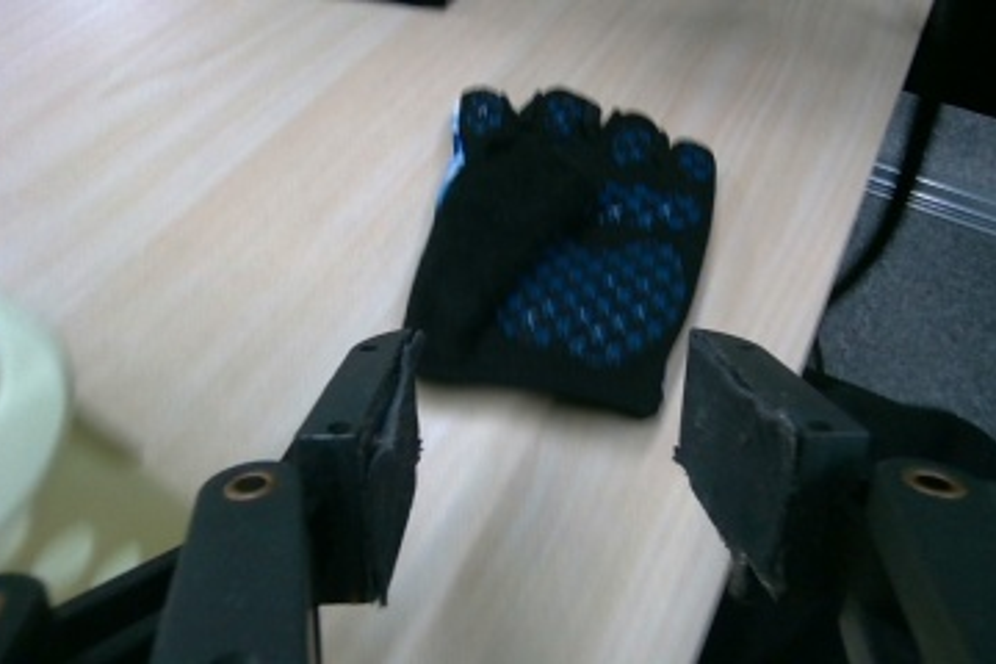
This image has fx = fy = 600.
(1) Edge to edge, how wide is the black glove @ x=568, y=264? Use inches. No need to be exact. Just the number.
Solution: 3
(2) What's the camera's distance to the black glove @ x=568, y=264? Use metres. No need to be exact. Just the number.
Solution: 0.18
